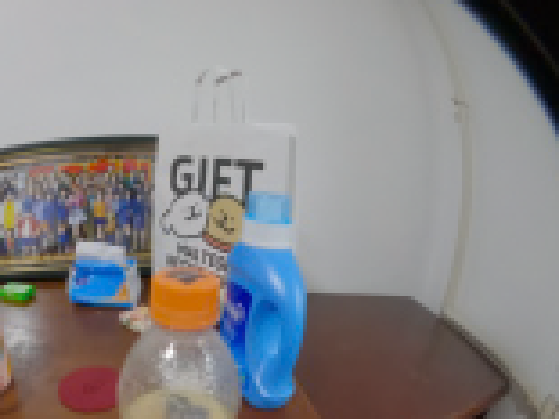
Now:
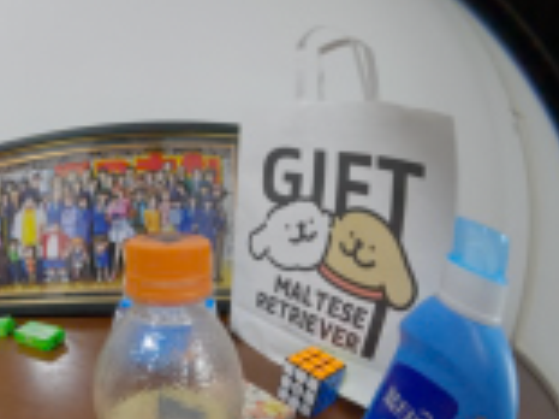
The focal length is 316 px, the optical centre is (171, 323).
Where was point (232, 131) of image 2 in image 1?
[154, 141]
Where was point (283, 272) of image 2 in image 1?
[181, 240]
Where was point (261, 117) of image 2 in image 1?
[171, 134]
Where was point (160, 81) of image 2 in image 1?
[108, 102]
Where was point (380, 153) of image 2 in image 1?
[237, 157]
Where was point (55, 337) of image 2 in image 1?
[29, 292]
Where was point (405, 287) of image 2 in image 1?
hidden
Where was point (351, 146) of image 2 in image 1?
[221, 153]
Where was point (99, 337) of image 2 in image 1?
[59, 292]
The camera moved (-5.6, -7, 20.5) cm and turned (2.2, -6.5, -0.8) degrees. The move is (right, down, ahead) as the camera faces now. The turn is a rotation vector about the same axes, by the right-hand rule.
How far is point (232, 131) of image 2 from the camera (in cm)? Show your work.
In image 1: (154, 141)
Lens distortion: too large to triangulate
Estimated depth ≈ 48.5 cm
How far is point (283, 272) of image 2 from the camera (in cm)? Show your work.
In image 1: (181, 240)
Lens distortion: too large to triangulate
Estimated depth ≈ 39.0 cm
